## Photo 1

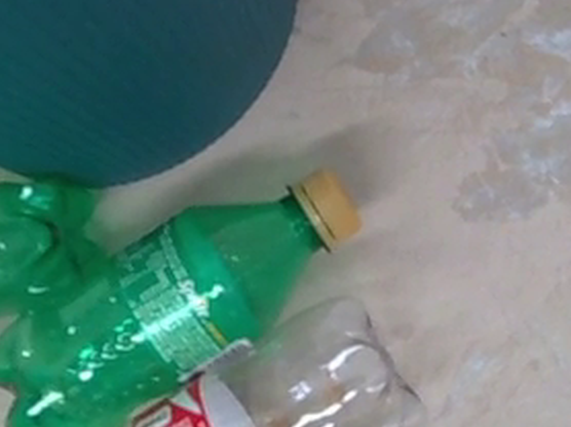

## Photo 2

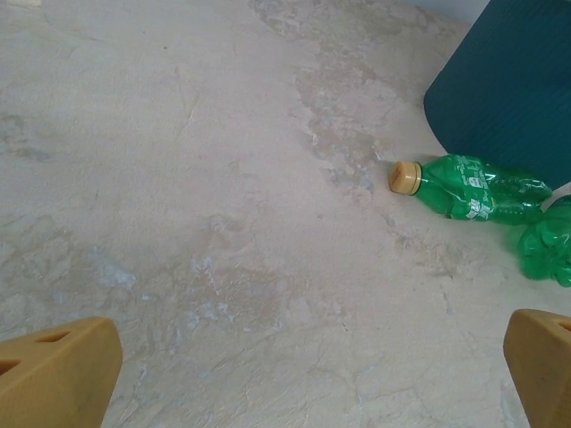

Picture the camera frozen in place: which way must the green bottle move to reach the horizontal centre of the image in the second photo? left
